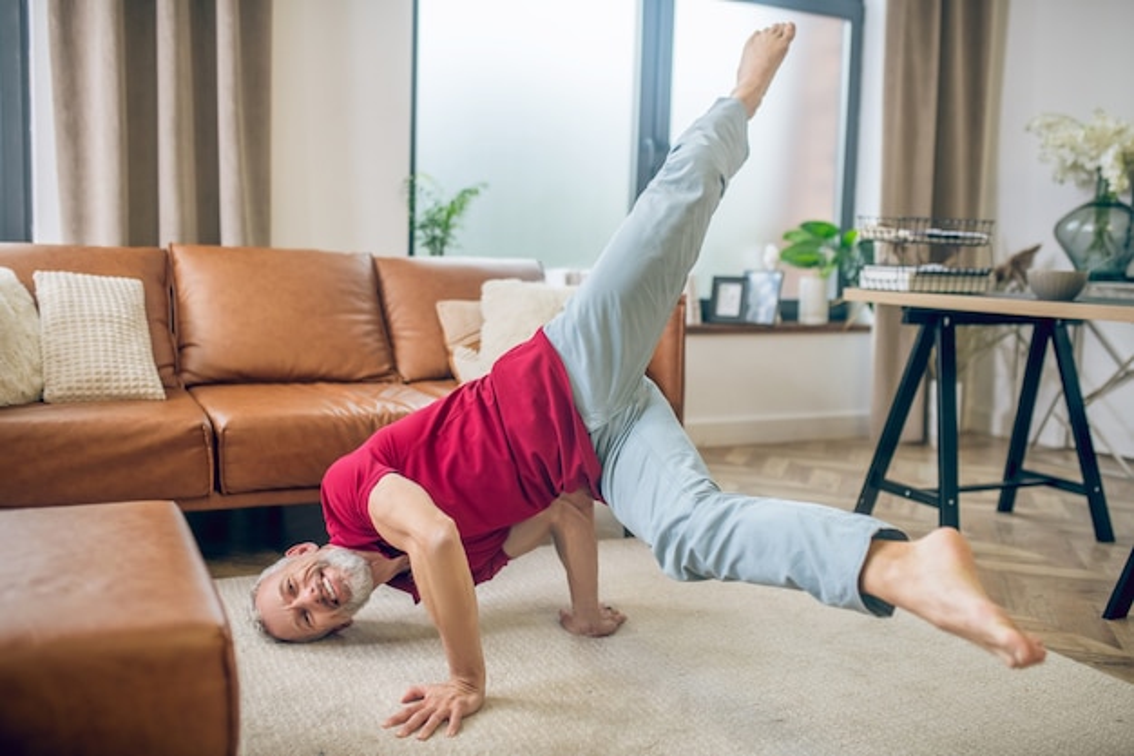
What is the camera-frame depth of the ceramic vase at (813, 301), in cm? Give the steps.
Edge pixels: (814, 271), (813, 325)
Actual size across the line of sight ≈ 26.2 cm
Size in the image = √((814 − 813)² + (325 − 271)²) = 54 px
Focal length ≈ 960 px
Distance from the camera = focal length × actual size ÷ size in the image = 960 × 26.2 ÷ 54 = 465.8 cm
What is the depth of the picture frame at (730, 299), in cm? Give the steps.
Edge pixels: (727, 276), (727, 323)
Actual size across the line of sight ≈ 22.2 cm
Size in the image = 323 − 276 = 47 px
Distance from the camera = focal length × actual size ÷ size in the image = 960 × 22.2 ÷ 47 = 453.4 cm
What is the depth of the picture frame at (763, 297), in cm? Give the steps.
Edge pixels: (763, 270), (763, 324)
Actual size across the line of sight ≈ 25.5 cm
Size in the image = 324 − 270 = 54 px
Distance from the camera = focal length × actual size ÷ size in the image = 960 × 25.5 ÷ 54 = 453.3 cm
